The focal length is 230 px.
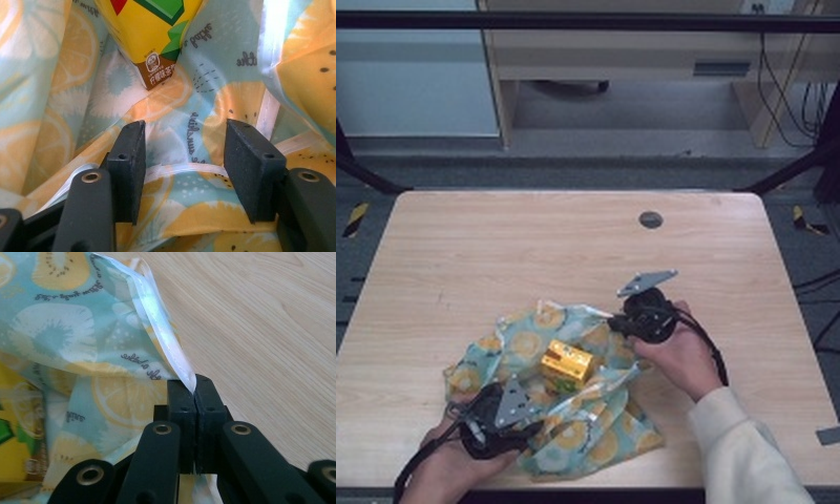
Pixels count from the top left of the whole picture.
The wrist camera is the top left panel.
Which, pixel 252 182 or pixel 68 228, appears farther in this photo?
pixel 252 182

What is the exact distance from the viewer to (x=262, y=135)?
8.6 centimetres

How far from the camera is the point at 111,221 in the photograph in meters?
0.053

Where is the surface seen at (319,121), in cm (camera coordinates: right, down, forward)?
(5.9, -0.2, 9.0)

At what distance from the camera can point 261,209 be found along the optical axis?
7.6 centimetres

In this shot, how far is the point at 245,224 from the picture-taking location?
0.077m

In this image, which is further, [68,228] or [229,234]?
[229,234]

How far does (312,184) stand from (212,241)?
0.148 feet

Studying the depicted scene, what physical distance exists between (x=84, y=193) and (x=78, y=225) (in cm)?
1.1

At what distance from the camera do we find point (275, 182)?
0.073m

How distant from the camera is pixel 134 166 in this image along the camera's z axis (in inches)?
2.97

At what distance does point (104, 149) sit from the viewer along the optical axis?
0.400ft

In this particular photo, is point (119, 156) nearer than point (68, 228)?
No

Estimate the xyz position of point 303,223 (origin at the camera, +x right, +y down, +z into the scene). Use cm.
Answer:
(3.4, 2.4, 5.7)

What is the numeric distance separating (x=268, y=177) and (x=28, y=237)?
0.072m

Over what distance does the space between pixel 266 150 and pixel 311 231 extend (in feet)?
0.092

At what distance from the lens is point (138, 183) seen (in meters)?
0.085
